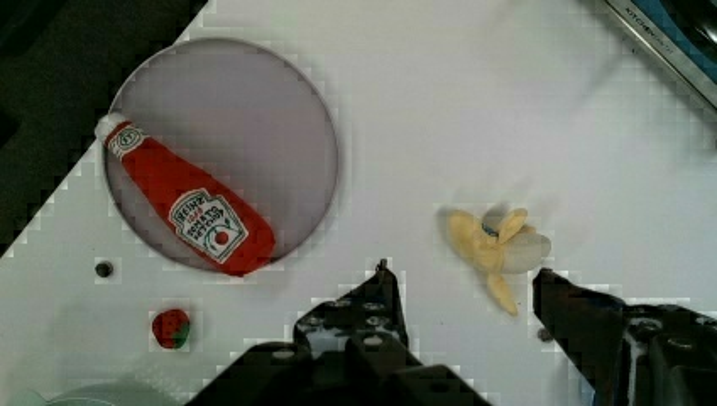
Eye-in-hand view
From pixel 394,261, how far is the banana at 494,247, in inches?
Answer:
4.3 inches
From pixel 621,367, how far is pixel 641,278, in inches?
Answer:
20.5 inches
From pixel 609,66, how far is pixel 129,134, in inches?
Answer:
20.3 inches
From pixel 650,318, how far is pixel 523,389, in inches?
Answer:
19.6 inches
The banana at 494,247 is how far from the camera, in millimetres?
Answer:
563 millimetres
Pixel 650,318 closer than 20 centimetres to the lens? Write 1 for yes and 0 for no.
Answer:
1
